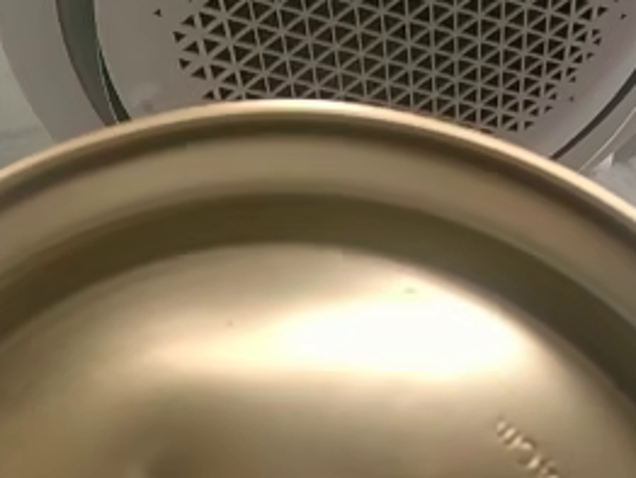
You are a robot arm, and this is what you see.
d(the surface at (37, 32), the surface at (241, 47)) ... 19.8 centimeters
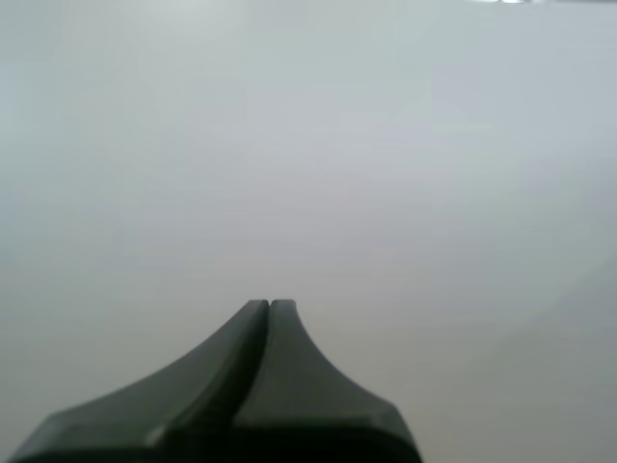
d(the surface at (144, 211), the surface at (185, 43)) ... 23.9 centimeters
